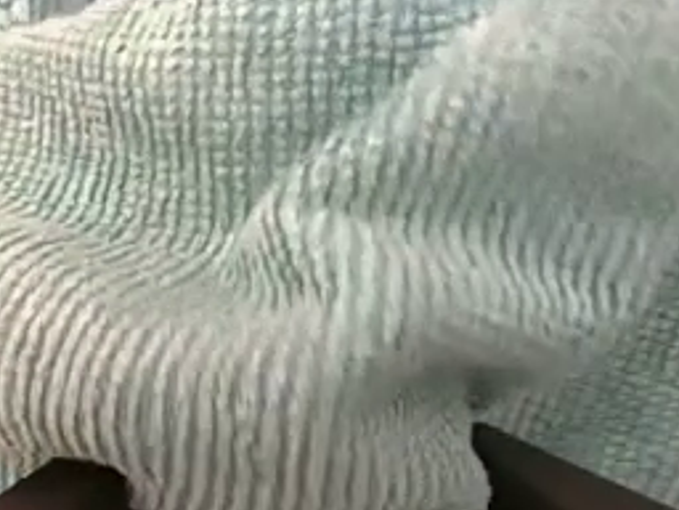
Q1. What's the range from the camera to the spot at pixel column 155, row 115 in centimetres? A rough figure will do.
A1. About 10cm

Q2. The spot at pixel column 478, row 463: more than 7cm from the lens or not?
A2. Yes

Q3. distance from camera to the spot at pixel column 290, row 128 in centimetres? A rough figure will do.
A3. About 10cm

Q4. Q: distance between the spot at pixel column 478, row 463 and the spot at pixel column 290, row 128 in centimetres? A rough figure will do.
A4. About 4cm

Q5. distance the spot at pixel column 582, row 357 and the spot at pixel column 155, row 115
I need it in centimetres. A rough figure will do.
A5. About 6cm

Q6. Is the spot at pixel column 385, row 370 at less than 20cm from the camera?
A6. Yes

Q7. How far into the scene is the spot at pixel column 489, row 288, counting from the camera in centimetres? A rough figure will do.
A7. About 9cm

